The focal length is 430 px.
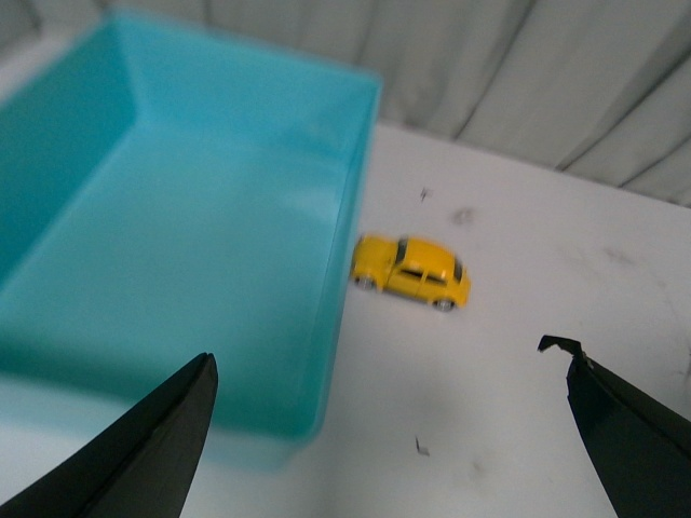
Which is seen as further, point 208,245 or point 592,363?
point 208,245

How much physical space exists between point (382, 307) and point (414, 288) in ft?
0.112

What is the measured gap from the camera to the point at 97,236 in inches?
13.89

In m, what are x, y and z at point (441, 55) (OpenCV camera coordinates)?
(0.096, -0.211, 0.430)

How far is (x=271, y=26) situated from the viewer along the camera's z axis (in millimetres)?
436

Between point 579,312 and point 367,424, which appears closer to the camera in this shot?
point 367,424

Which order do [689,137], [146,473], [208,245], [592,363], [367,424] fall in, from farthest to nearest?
[689,137] > [208,245] > [367,424] > [592,363] > [146,473]

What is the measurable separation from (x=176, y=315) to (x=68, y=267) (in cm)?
9.4

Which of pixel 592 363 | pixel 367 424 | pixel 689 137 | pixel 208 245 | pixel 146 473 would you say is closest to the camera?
pixel 146 473

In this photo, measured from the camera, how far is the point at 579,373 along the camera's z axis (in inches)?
3.77

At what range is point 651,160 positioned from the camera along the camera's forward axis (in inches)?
19.11

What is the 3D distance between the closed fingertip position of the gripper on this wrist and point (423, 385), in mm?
253

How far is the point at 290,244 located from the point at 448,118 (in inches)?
9.67

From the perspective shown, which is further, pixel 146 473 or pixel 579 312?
pixel 579 312

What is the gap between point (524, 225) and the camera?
49.3 centimetres

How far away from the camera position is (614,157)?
1.614 ft

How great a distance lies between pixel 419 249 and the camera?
36.1 centimetres

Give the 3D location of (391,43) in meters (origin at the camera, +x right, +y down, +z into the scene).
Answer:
(0.046, -0.220, 0.426)

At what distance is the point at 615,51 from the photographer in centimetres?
39.2

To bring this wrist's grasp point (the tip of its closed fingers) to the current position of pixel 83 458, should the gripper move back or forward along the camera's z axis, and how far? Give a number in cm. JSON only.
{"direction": "back", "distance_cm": 3.5}

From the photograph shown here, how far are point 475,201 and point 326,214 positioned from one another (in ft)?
0.612

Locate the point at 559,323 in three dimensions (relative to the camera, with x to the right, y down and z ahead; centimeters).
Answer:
(20.6, 5.6, 41.1)

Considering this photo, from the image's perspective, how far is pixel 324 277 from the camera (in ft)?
1.231

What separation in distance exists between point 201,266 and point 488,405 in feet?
0.845

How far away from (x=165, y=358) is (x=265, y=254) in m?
0.122

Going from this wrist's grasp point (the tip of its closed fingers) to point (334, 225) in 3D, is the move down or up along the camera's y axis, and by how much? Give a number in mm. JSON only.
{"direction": "up", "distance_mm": 60}

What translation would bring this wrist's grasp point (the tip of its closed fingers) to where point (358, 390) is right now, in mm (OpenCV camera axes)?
(1, 72, 222)
